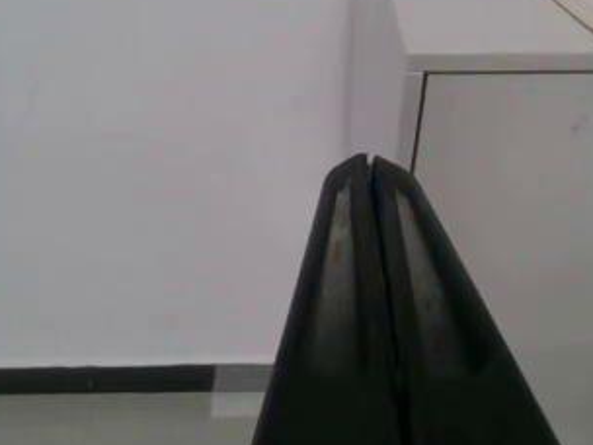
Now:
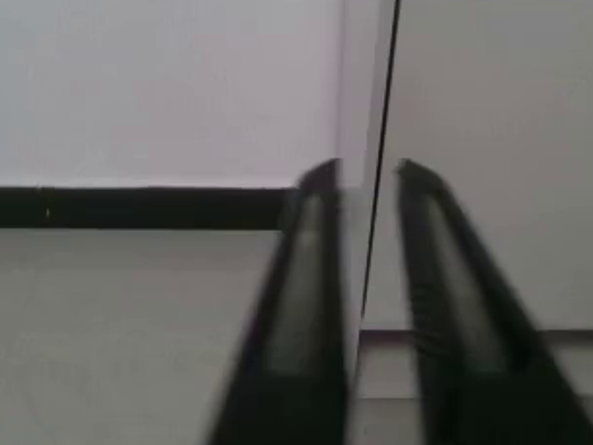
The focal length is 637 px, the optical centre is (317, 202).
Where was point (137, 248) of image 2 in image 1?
[167, 411]
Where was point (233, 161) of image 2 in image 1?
[249, 345]
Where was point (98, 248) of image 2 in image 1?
[134, 411]
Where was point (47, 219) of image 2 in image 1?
[90, 388]
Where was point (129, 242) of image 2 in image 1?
[160, 404]
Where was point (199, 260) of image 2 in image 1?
[221, 422]
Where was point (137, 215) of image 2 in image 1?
[167, 383]
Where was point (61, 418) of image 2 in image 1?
out of view
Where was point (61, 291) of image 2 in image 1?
out of view
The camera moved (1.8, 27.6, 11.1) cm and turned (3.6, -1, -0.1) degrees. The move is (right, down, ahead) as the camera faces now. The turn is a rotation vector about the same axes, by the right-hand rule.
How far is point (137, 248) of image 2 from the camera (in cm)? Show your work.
Same point in image 1: (167, 411)
Lens distortion: small
Without the rotation = (167, 411) rotated by (-3.6, 1, 0.1) degrees = (175, 455)
Disparity in y = 455 - 248 = 207 px
Pixels from centre = 455 - 202 = 253 px
Depth = (focal length * move down - pixels from centre * move ahead) / disparity = (637 * 27.6 - 253 * 11.1) / 207 = (17581.2 - 2808.3) / 207 = 14772.9 / 207 = 71.4 cm
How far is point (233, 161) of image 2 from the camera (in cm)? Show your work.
Same point in image 1: (249, 345)
Lens distortion: small
Without the rotation = (249, 345) rotated by (-3.6, 1, 0.1) degrees = (259, 387)
Disparity in y = 387 - 161 = 226 px
Pixels from centre = 387 - 202 = 185 px
Depth = (focal length * move down - pixels from centre * move ahead) / disparity = (637 * 27.6 - 185 * 11.1) / 226 = (17581.2 - 2053.5) / 226 = 15527.7 / 226 = 68.7 cm
